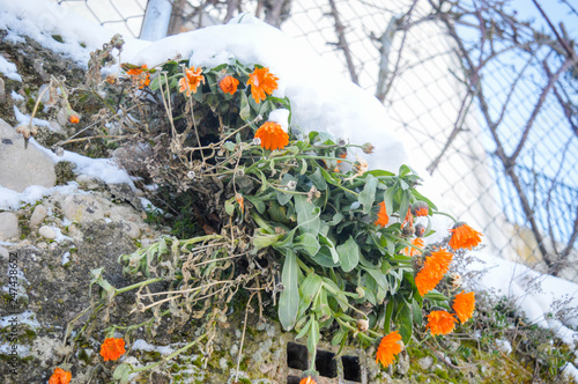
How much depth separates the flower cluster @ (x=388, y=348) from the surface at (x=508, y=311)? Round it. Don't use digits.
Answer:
thirty-eight centimetres
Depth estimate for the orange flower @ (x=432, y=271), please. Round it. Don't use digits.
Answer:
eighty-one centimetres
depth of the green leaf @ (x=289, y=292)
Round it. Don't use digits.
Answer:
eighty-two centimetres
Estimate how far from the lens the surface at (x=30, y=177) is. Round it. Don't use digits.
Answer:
ninety-three centimetres
